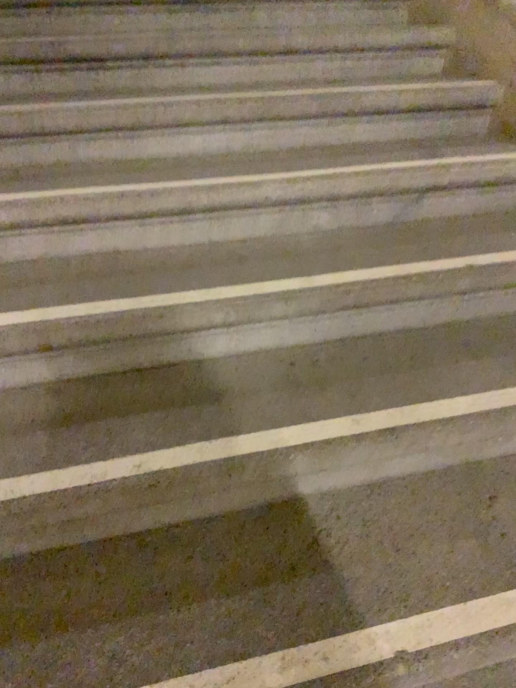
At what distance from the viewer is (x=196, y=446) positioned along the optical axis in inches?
39.4

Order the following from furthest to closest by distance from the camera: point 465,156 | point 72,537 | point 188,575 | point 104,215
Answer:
point 465,156
point 104,215
point 72,537
point 188,575

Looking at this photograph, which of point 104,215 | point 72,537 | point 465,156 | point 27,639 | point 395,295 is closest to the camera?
point 27,639

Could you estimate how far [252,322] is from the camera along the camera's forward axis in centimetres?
127

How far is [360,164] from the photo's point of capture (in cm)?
157

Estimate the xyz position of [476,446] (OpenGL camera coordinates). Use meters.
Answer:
(0.43, -0.22, -1.13)

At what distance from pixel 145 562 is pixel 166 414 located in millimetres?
263

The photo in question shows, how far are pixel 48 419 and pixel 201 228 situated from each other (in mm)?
621

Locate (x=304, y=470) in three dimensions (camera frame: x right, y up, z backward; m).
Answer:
(0.08, -0.24, -1.03)

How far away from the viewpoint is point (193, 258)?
1348 millimetres

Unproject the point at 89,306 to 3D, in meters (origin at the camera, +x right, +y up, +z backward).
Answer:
(-0.33, 0.06, -1.13)

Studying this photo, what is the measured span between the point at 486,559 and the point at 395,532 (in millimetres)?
155

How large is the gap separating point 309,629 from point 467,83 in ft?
5.37

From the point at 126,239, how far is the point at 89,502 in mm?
674

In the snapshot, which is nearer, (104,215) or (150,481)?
(150,481)

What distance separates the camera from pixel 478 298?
1.37 meters

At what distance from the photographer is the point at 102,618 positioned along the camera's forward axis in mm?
895

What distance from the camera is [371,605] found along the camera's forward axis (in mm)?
908

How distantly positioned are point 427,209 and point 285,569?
39.7 inches

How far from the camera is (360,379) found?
1.18 meters

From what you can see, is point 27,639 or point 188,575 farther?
point 188,575

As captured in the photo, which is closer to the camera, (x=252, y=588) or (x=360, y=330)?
(x=252, y=588)

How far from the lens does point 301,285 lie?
122cm
